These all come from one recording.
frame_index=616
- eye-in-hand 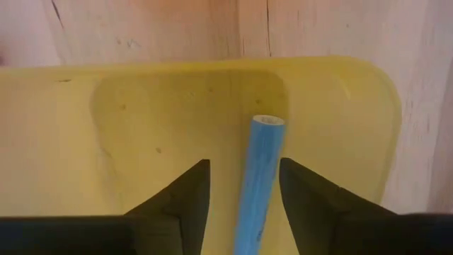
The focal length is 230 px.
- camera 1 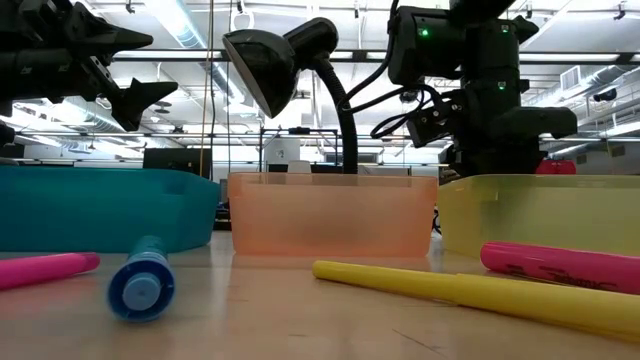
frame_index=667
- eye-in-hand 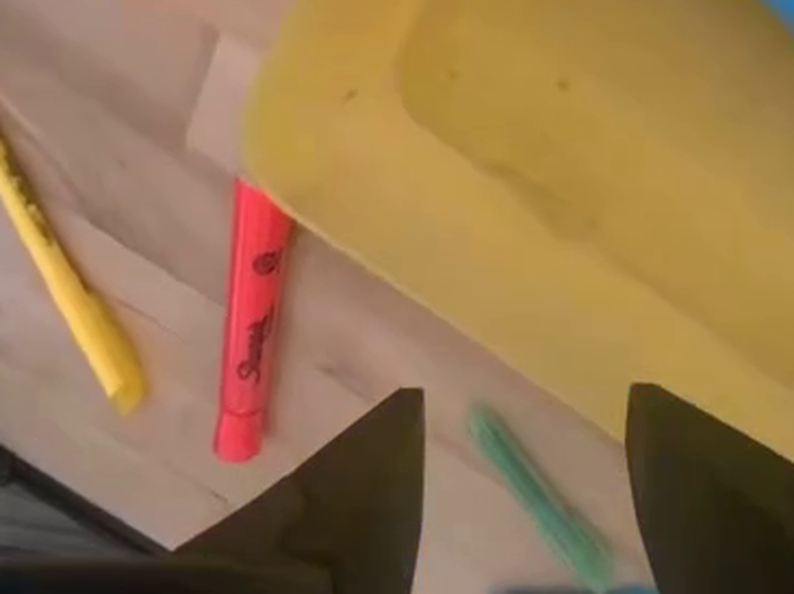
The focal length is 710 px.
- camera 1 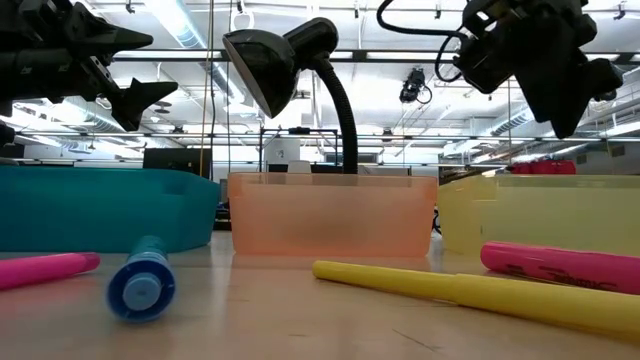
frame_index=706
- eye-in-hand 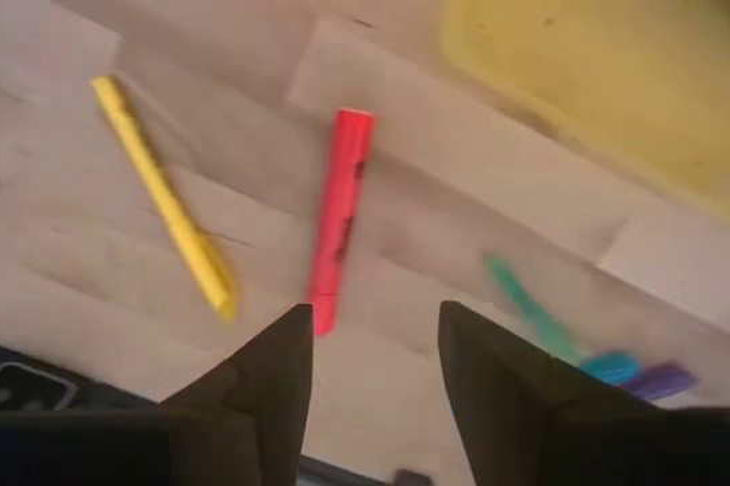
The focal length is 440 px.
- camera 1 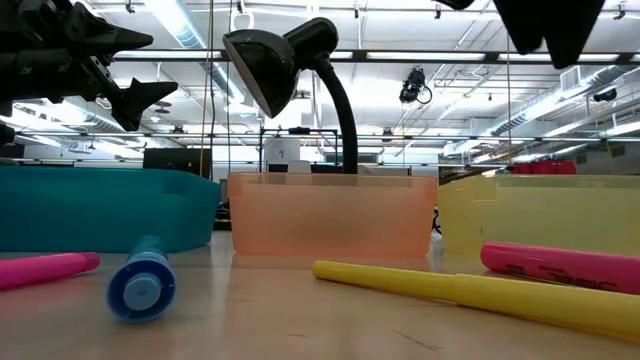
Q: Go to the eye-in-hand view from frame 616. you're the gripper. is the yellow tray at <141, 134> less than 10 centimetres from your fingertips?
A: Yes.
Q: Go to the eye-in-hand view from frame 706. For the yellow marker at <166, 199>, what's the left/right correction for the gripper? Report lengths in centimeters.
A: Compared with the fingertips, the yellow marker at <166, 199> sits off to the side by 9.7 centimetres to the left.
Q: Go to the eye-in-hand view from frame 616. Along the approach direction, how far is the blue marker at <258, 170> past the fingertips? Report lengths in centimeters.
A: Looking down the gripper's axis, the fingertips are behind the blue marker at <258, 170> by 1.3 centimetres.
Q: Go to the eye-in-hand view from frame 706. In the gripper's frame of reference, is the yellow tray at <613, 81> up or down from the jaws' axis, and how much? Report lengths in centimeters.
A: To bring the jaws onto the yellow tray at <613, 81> vertically in the wrist view, the gripper should travel 5.6 centimetres up.
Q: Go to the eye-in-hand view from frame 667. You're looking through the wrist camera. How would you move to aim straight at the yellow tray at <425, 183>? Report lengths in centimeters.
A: To point right at the yellow tray at <425, 183>, I need to shift 2.3 centimetres to the left and 1.1 centimetres up.
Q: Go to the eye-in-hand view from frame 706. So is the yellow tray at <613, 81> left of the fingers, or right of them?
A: Horizontally, the yellow tray at <613, 81> is offset from the gripper to the right.
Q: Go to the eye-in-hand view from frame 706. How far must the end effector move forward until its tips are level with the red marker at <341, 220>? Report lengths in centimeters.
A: In the gripper's forward direction, the gap from the tips to the red marker at <341, 220> measures 11.0 centimetres.
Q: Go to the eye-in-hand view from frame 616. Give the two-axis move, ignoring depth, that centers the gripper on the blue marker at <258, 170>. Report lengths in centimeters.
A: In its own frame, the gripper should go toward the blue marker at <258, 170> by 0.8 centimetres to the right and 0.9 centimetres down.
